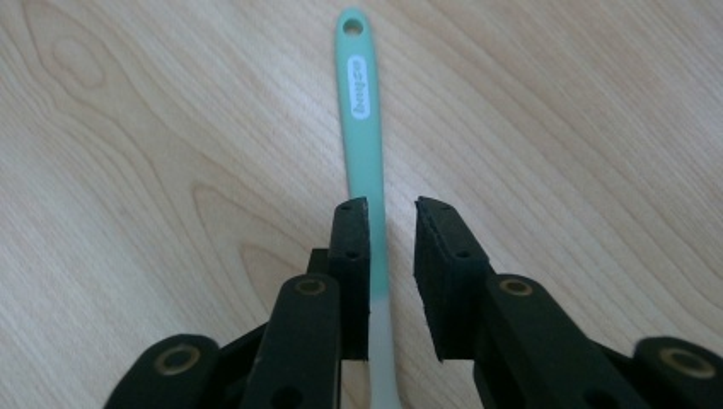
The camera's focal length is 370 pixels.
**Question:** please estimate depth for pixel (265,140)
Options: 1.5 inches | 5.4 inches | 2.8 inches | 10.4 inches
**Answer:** 5.4 inches

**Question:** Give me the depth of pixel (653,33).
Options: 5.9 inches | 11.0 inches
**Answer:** 5.9 inches

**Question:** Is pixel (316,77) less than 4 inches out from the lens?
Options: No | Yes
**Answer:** No

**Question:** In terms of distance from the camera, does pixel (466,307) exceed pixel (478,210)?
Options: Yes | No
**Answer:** No

